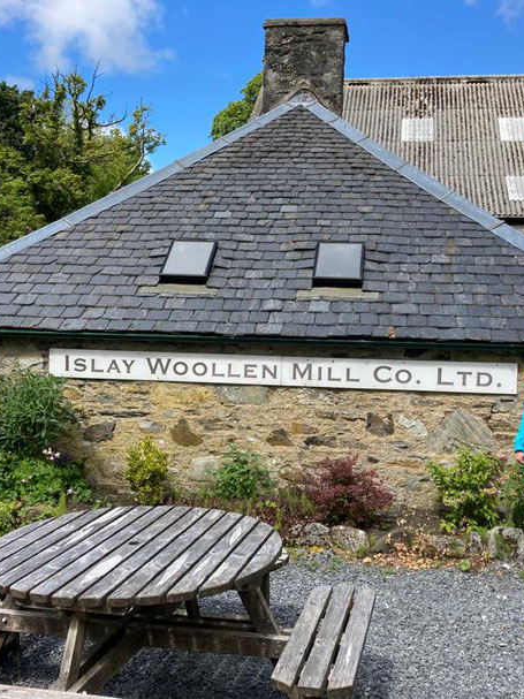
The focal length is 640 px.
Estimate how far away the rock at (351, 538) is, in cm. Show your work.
Endpoints: (330, 535), (369, 545)
Real size ≈ 36.0 cm
Apparent size = √((369 − 330)² + (545 − 535)²) = 40 px
Depth = focal length × real size / apparent size = 640 × 36.0 / 40 = 576.0 cm
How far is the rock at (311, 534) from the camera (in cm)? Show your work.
Endpoints: (298, 534), (329, 534)
Real size ≈ 28.7 cm
Apparent size = 329 − 298 = 31 px
Depth = focal length × real size / apparent size = 640 × 28.7 / 31 = 592.5 cm
